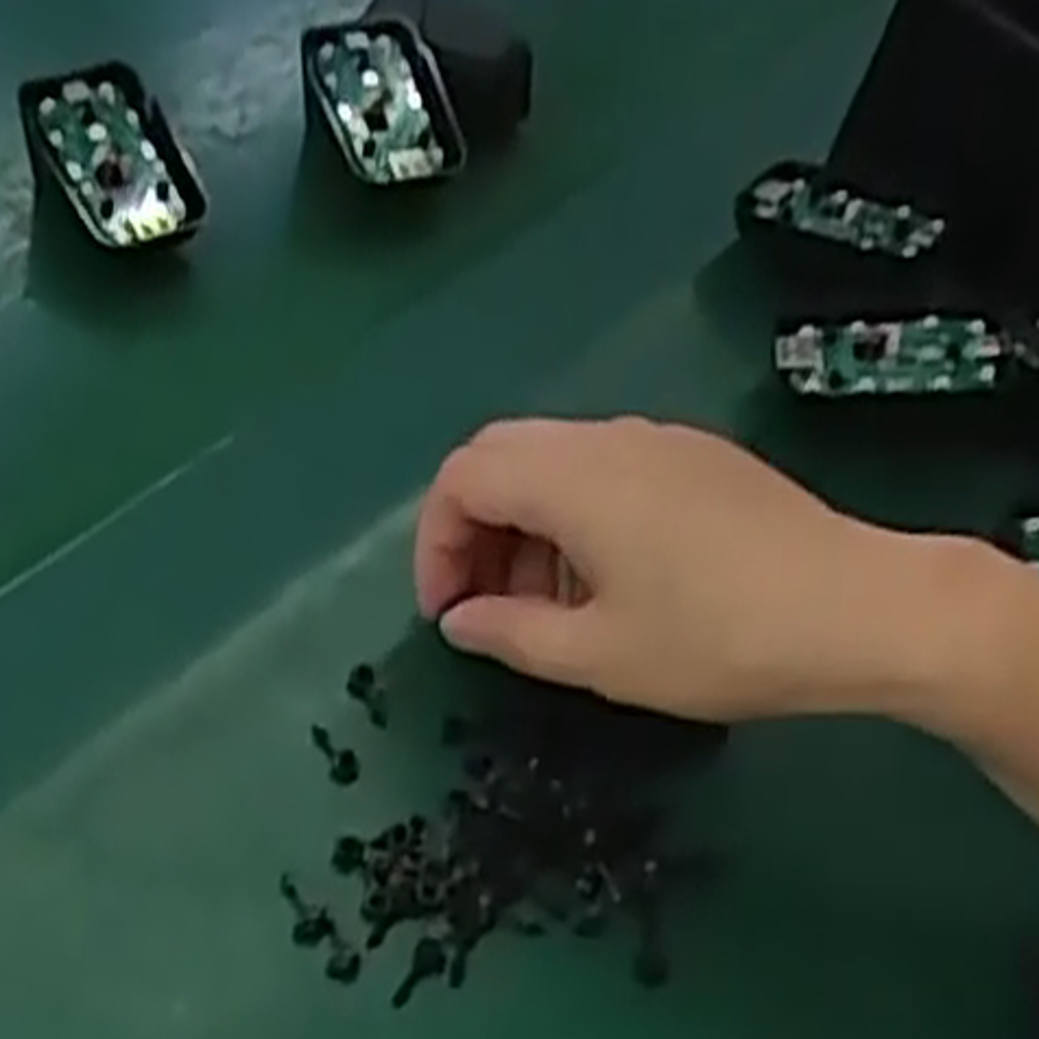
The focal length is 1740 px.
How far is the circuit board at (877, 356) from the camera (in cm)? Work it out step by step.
Edges: (773, 362), (1006, 350)
Actual size ≈ 7.4 cm
Size in the image = √((1006 − 773)² + (362 − 350)²) = 233 px
Depth = focal length × actual size / size in the image = 1740 × 7.4 / 233 = 55.3 cm
